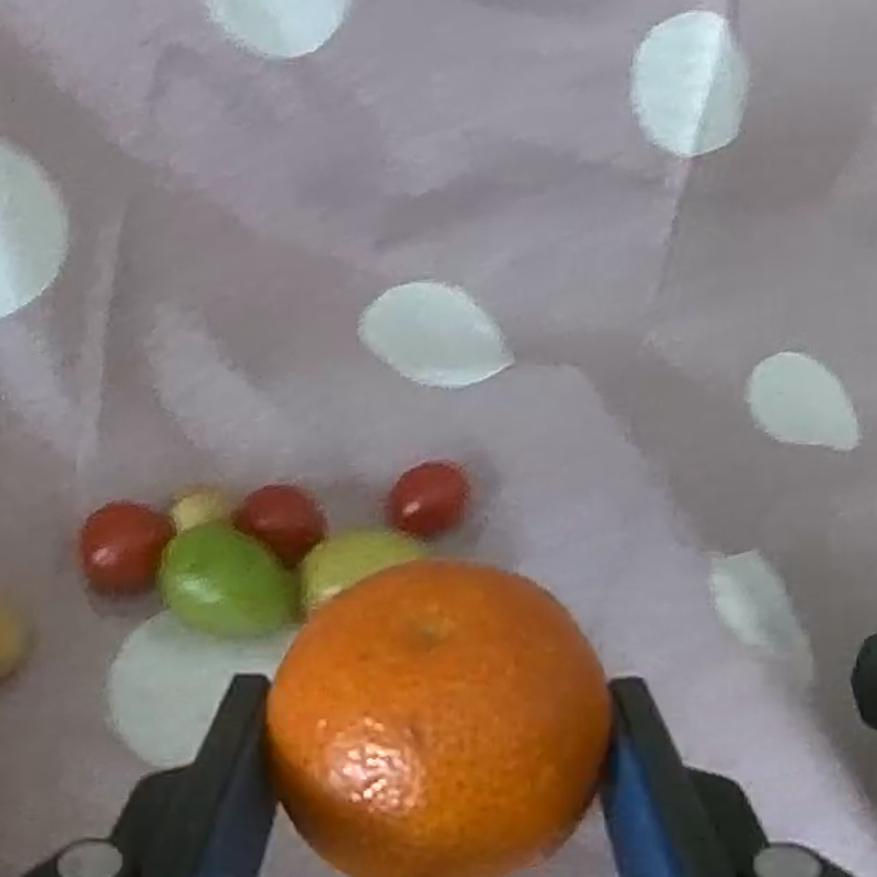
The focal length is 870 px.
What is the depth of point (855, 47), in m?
0.379
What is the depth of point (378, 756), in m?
0.094
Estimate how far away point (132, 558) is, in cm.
26.9
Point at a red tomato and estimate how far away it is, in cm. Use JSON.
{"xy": [285, 518], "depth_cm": 29.0}
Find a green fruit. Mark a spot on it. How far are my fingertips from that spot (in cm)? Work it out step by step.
Where the fingertips would meet: at (445, 710), depth ≈ 13.1 cm
Green fruit: at (221, 582), depth ≈ 26.0 cm
Forward = object depth − fingertip depth = 26.0 − 13.1 = 12.9 cm
Right of the fingertips ≈ -6.9 cm
Down from the fingertips ≈ -0.5 cm
Straight-line distance = √(forward² + right² + down²) = √(12.9² + (-6.9)² + (-0.5)²) = 14.6 cm
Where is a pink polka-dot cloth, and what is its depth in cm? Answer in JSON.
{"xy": [481, 51], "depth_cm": 33.8}
